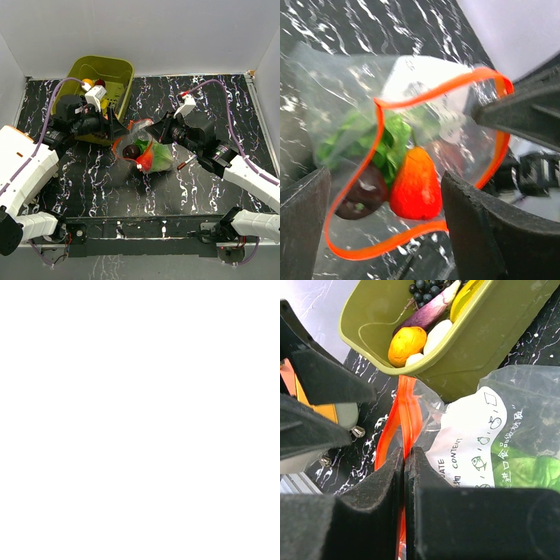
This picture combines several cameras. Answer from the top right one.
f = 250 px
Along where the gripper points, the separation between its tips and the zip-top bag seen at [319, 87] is 0.238 m.
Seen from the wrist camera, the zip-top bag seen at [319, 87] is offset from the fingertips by 0.106 m left.
